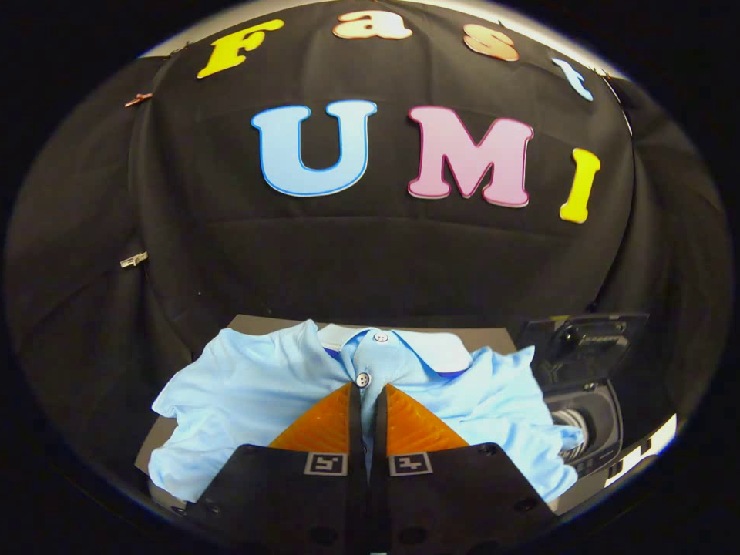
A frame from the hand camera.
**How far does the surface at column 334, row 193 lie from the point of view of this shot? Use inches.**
24.5 in

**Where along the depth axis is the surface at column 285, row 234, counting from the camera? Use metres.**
0.683 m

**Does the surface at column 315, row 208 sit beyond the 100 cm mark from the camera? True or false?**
False

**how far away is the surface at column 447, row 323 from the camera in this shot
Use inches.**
32.3 in

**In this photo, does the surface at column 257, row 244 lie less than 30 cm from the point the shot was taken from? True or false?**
False

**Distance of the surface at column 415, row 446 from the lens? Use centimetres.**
7.6 cm

